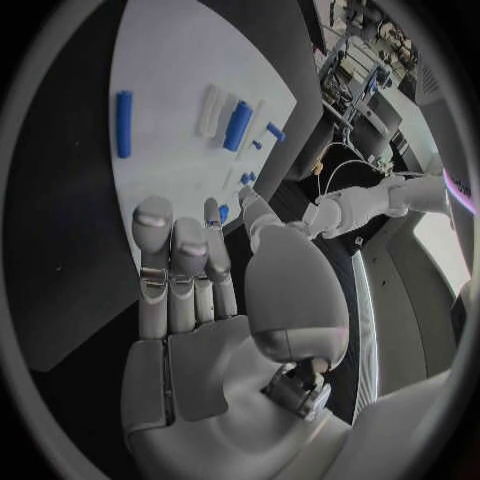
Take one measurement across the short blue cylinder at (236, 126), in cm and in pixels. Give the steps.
Physical size ≈ 6.1 cm
Edges: (227, 149), (246, 103)
Size in the image = √((246 - 227)² + (149 - 103)²) = 50 px
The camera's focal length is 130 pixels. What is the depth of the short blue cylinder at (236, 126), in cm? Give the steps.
Depth = focal length × physical size / size in the image = 130 × 6.1 / 50 = 15.9 cm
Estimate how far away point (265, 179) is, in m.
0.514
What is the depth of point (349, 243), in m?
2.438
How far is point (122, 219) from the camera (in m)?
0.154
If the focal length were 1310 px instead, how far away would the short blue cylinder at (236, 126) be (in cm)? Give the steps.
Depth = focal length × physical size / size in the image = 1310 × 6.1 / 50 = 159.8 cm
